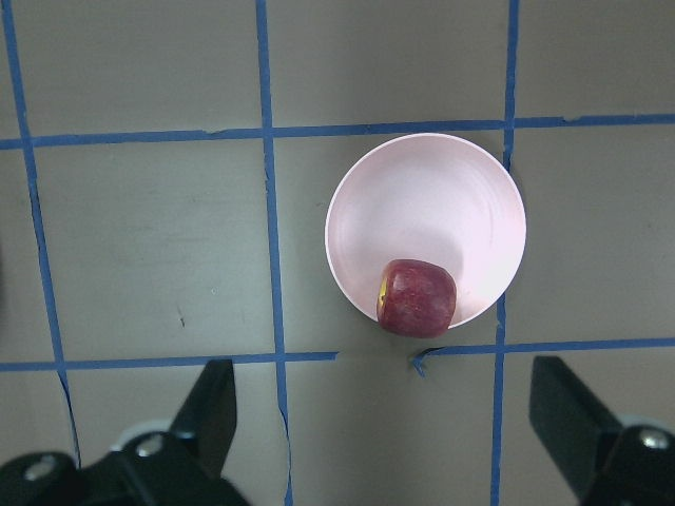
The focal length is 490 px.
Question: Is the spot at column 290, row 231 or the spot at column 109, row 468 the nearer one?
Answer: The spot at column 109, row 468.

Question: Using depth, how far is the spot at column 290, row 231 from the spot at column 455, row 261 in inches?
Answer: ~7 inches.

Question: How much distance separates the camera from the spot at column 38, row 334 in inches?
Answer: ~21 inches.

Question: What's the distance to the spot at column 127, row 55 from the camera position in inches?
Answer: ~19 inches.

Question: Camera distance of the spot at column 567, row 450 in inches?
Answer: ~5 inches.

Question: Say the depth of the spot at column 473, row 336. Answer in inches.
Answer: ~21 inches.

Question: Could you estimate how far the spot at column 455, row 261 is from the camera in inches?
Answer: ~20 inches.

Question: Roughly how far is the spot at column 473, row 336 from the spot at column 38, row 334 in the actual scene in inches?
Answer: ~18 inches.

